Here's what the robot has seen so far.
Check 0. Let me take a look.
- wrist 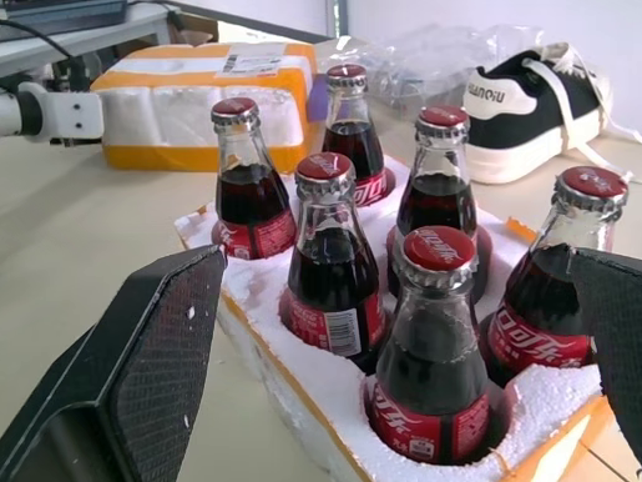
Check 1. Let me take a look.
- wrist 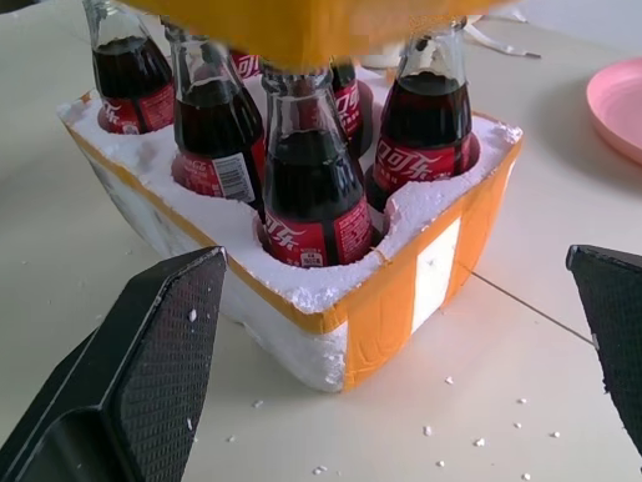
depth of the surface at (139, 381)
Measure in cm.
6.3 cm
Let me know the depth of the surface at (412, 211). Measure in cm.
23.4 cm
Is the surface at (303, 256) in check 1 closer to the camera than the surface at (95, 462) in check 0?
Nope
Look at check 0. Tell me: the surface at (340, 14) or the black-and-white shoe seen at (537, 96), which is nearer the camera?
The black-and-white shoe seen at (537, 96)
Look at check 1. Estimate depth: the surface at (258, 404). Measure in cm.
27.3 cm
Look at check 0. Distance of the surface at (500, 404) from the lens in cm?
22.3 cm
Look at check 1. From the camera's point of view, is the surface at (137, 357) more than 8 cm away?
Nope
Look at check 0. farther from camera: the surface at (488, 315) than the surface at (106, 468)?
Yep
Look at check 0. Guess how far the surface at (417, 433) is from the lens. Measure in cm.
20.1 cm
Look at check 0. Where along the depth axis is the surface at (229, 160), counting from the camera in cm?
29.7 cm
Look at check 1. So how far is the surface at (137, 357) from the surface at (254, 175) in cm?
20.9 cm
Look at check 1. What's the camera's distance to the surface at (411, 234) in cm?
22.2 cm
